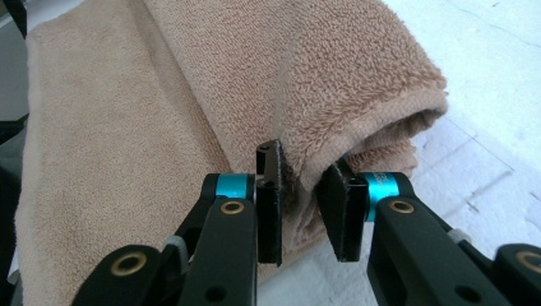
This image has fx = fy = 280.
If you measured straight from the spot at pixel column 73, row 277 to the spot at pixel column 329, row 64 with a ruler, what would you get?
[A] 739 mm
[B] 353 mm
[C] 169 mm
C
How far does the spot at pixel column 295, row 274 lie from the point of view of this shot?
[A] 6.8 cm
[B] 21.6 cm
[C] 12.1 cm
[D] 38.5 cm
C
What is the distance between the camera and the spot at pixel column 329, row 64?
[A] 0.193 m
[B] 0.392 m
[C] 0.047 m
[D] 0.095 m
D
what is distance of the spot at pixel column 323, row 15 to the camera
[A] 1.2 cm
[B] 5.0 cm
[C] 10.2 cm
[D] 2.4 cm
C
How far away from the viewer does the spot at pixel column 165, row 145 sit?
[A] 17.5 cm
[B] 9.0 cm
A
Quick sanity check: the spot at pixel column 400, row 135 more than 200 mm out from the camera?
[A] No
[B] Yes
A
